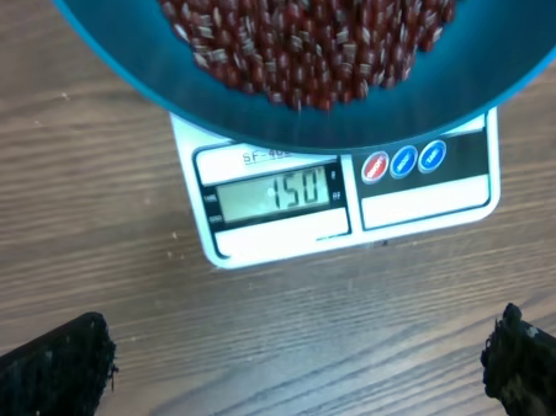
Operator: how far is the hand from the white scale @ (286,204) at the finger tips
Roughly is fine.
Robot: About 4 in.
Operator: The blue bowl @ (524,10): still ahead of the fingertips after they advance 1 in in the direction they face? Yes or no?
Robot: Yes.
Operator: Say whether the arm needs to shift left or right to align with the blue bowl @ (524,10).
Robot: Right.
